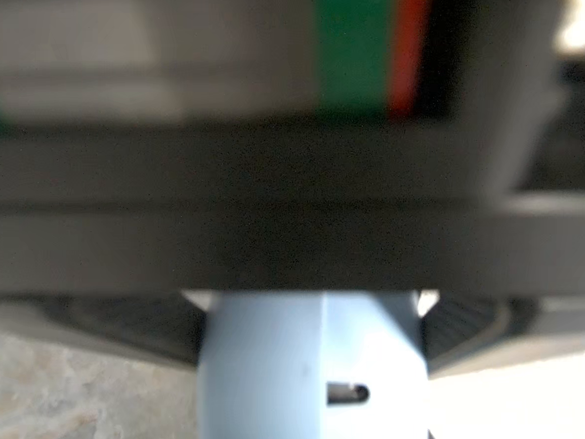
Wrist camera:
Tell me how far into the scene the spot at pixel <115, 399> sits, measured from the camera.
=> 11.2 centimetres
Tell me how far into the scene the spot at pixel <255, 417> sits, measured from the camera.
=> 5.4 centimetres
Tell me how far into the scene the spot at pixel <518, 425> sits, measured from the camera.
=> 27.1 centimetres
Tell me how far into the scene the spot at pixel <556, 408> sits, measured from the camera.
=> 34.0 centimetres
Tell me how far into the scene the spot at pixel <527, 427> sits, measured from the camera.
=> 28.3 centimetres
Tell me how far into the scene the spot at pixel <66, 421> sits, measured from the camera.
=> 10.3 centimetres
